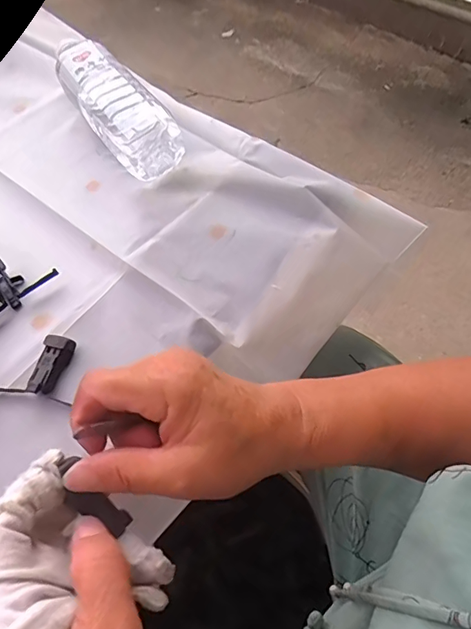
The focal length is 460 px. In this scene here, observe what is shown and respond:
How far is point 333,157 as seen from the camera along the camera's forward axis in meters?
1.25

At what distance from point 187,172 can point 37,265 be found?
6.56 inches

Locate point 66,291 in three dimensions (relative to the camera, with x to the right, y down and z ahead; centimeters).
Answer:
(-14.3, -1.9, 38.7)

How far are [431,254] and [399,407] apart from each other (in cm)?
85.8

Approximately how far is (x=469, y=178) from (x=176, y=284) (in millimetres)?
1101

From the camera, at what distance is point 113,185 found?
435 millimetres

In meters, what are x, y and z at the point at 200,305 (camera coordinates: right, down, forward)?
(-0.028, -0.007, 0.371)

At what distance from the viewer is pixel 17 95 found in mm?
525

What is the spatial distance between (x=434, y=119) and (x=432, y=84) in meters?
0.16

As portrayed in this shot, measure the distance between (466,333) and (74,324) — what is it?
2.728 feet

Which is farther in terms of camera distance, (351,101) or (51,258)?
(351,101)

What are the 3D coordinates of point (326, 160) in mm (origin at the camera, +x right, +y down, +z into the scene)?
(250, -422, 1252)

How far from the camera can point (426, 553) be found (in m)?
0.23

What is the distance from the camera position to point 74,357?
355mm

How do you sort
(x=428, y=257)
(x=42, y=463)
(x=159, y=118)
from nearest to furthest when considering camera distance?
(x=42, y=463) → (x=159, y=118) → (x=428, y=257)

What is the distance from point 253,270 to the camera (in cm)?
38.7

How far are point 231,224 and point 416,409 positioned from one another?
0.744 feet

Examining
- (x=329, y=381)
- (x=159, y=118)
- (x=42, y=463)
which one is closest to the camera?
(x=42, y=463)

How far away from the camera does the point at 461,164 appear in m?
1.22

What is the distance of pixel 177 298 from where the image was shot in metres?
0.37

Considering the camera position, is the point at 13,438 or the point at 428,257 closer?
the point at 13,438

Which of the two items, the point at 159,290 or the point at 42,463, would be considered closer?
the point at 42,463

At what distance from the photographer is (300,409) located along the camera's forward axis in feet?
0.81
